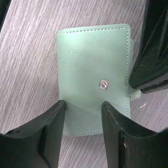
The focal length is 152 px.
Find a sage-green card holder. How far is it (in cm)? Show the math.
Position in the image: (92, 59)
Opposite edges: (94, 26), (99, 133)
Span in the image = sqrt((99 - 94)^2 + (133 - 26)^2) = 107 px
Physical span: about 10.5 cm
Depth = focal length * physical span / span in the image = 152 * 10.5 / 107 = 14.9 cm
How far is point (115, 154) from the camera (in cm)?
7.7
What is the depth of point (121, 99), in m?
0.15
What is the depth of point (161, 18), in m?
0.10
